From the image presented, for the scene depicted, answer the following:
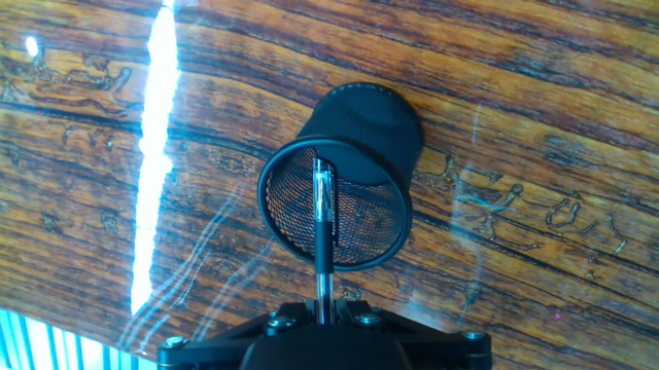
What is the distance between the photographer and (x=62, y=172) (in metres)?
0.441

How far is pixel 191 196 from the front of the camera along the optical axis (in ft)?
1.364

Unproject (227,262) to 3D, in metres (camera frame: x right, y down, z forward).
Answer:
(-0.102, 0.079, 0.448)

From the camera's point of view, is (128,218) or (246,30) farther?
(128,218)

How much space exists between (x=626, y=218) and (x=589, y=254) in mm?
38

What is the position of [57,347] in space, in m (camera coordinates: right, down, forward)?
(-0.360, 0.218, 0.609)

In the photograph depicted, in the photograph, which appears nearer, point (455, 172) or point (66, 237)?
point (455, 172)

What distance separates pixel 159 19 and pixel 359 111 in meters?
0.166

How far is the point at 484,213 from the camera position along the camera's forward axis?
1.142 feet

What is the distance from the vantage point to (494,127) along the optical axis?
313 mm

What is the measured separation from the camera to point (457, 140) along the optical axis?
32.4 centimetres

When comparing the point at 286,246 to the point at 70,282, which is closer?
the point at 286,246

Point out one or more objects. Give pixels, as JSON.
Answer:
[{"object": "pen holder", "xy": [340, 195]}]

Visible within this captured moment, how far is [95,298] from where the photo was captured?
1.746ft

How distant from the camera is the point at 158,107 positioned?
375mm

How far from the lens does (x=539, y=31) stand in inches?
10.90

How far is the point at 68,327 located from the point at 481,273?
19.73 inches

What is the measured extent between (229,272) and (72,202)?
0.169 metres
